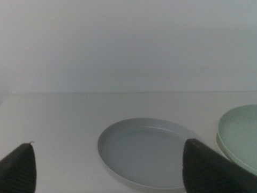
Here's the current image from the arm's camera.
Q: How far forward along the gripper's axis does the green bowl near (249, 133) sit relative to the gripper's fingertips? Reply in plain English.
A: Depth-wise, along the approach, the green bowl near (249, 133) lies in front of the fingers by 30 centimetres.
Q: fingers to the grey bowl near (150, 152) how far
Reply in plain English.
A: From the end effector fingertips to the grey bowl near (150, 152) it is 30 centimetres.
Q: Quick one: lateral offset from the jaws to the green bowl near (249, 133)? Reply in plain English.
A: The sideways correction needed to align the end effector with the green bowl near (249, 133) is 28 centimetres to the right.
